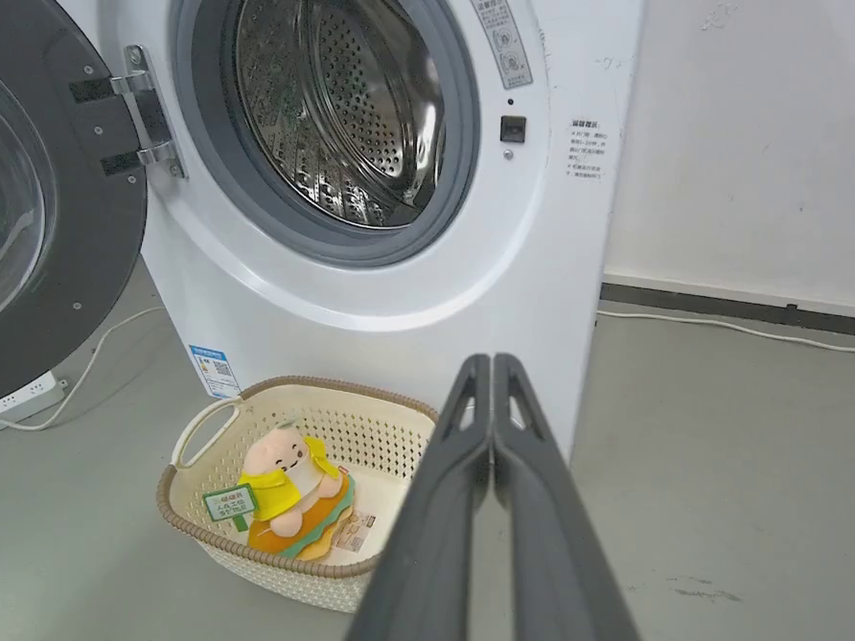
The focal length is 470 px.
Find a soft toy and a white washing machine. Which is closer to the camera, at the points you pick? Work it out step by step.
Soft toy: pixel (302, 487), depth ~ 55.6 cm
White washing machine: pixel (353, 149), depth ~ 80.3 cm
Depths: 55.6 < 80.3
Closer to the camera: soft toy
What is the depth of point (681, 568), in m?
0.59
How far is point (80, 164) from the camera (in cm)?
47.0
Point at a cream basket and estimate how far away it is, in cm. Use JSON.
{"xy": [370, 423], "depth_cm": 65.3}
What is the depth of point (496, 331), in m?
0.53
